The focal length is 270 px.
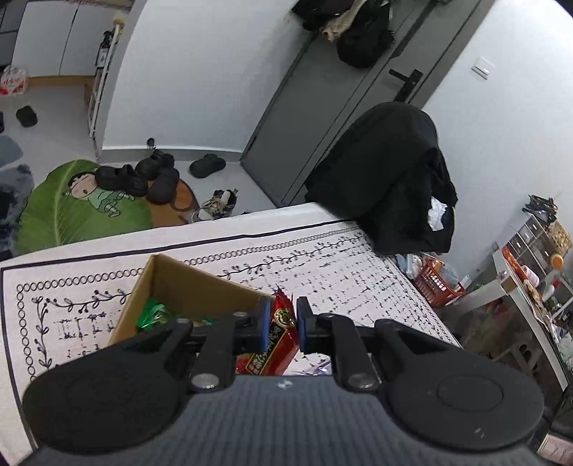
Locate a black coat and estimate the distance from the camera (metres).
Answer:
[387, 179], 0.574 metres

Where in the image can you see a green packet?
(152, 312)

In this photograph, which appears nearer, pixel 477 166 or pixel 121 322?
pixel 121 322

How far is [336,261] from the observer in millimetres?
531

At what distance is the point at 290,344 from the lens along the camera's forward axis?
0.416ft

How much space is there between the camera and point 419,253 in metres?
0.742

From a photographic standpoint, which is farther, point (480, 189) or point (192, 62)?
point (192, 62)

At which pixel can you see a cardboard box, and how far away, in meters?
(186, 283), 0.266 meters

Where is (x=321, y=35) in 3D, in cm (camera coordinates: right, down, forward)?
(20.1, -108.2, 109.9)

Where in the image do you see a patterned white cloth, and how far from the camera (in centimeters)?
[322,262], 51.1 centimeters

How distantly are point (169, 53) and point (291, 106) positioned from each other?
710 mm

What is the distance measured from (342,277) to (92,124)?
136.6cm

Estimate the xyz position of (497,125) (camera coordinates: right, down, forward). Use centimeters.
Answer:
(81.2, -43.3, 69.4)

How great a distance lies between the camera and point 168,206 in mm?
1030

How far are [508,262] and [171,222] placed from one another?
1.182m

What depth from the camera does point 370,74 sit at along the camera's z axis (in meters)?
1.000

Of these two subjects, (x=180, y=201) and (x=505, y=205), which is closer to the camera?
(x=505, y=205)

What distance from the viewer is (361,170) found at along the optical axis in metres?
0.607

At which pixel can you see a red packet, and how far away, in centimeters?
(276,341), 12.8 centimeters

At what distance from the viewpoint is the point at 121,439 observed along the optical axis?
0.112 ft

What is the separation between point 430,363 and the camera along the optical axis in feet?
0.199

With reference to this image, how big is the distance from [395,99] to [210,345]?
1.195m
